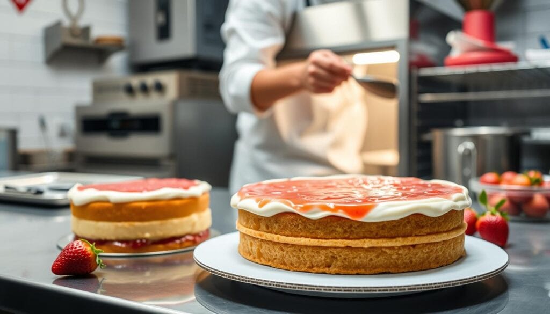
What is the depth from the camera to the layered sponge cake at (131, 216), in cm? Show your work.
Opposite edges: (70, 220), (211, 211)
True size across the view ≈ 22.3 cm
Size in pixels = √((211 - 70)² + (220 - 211)²) = 141 px
Focal length ≈ 530 px
Distance = focal length × true size / size in pixels = 530 × 22.3 / 141 = 83.8 cm
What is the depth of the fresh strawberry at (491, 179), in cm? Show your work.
Opposite edges: (479, 178), (500, 179)
True size across the view ≈ 4.6 cm
Size in pixels = √((500 - 479)² + (179 - 178)²) = 21 px
Distance = focal length × true size / size in pixels = 530 × 4.6 / 21 = 116.1 cm
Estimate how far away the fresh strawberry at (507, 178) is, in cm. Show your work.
Opposite edges: (500, 174), (517, 174)
True size across the view ≈ 3.5 cm
Size in pixels = 517 - 500 = 17 px
Distance = focal length × true size / size in pixels = 530 × 3.5 / 17 = 109.1 cm
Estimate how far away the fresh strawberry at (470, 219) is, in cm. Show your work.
Opposite edges: (470, 207), (470, 235)
True size across the view ≈ 4.6 cm
Size in pixels = 235 - 207 = 28 px
Distance = focal length × true size / size in pixels = 530 × 4.6 / 28 = 87.1 cm
